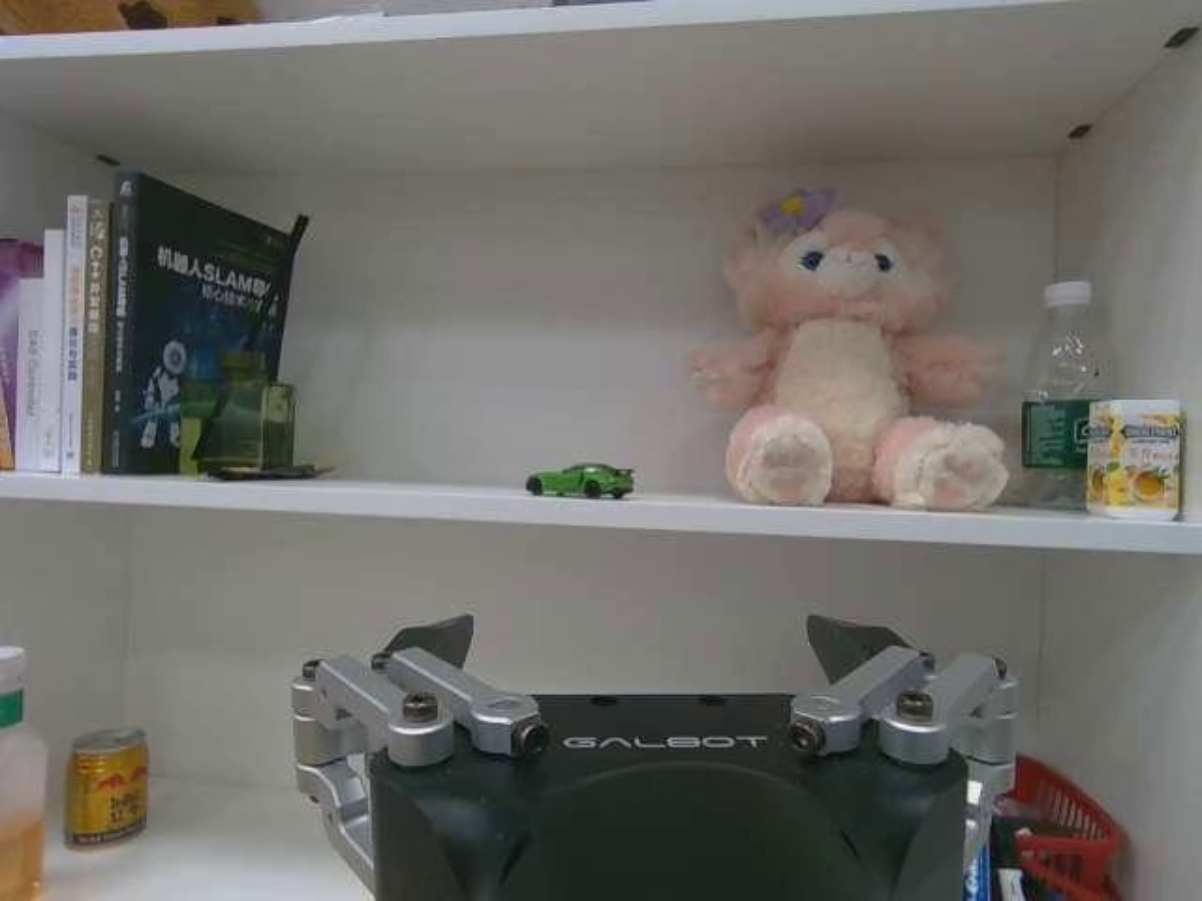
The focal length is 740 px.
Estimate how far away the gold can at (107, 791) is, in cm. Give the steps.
Actual span ≈ 9.6 cm
Opposite edges: (107, 731), (107, 841)
Apparent span = 841 - 731 = 110 px
Distance from the camera = focal length · actual span / apparent span = 740 · 9.6 / 110 = 64.6 cm
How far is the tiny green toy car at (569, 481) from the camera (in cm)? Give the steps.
Actual span ≈ 8.0 cm
Opposite edges: (526, 481), (633, 481)
Apparent span = 633 - 526 = 107 px
Distance from the camera = focal length · actual span / apparent span = 740 · 8.0 / 107 = 55.3 cm
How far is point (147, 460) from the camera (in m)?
0.639
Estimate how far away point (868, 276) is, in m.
0.586
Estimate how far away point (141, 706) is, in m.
0.824
